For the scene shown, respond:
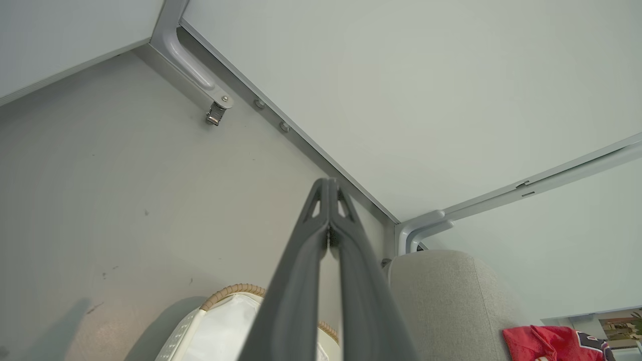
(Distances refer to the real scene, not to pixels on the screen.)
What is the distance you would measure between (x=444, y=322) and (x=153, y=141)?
2.304 feet

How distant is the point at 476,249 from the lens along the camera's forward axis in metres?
0.939

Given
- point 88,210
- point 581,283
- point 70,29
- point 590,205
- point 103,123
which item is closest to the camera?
point 70,29

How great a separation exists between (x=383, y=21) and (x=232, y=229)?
54.6cm

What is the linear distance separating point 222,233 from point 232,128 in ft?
0.932

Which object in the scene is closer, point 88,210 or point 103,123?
point 88,210

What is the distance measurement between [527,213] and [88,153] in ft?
3.735

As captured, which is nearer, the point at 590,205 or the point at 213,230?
the point at 213,230

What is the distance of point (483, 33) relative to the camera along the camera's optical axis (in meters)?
0.479

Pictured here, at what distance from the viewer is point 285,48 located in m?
0.580

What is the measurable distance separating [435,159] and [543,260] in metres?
0.674

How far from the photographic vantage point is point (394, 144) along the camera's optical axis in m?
0.699

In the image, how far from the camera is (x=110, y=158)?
0.426 metres

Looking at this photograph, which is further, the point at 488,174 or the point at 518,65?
the point at 488,174

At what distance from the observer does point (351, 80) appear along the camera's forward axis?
602 mm

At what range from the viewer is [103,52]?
15.64 inches

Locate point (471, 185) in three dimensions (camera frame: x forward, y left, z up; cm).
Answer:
(74.4, -45.7, -3.9)

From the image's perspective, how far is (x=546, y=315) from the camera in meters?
1.172

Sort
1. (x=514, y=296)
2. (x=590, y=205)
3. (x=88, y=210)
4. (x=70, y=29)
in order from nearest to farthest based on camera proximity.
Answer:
(x=70, y=29), (x=88, y=210), (x=514, y=296), (x=590, y=205)

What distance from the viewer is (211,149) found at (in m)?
0.579

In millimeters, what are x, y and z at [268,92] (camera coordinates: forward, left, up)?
(666, 144, 221)

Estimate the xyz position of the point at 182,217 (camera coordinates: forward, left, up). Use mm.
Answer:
(471, 269, -87)

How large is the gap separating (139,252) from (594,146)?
102.6cm
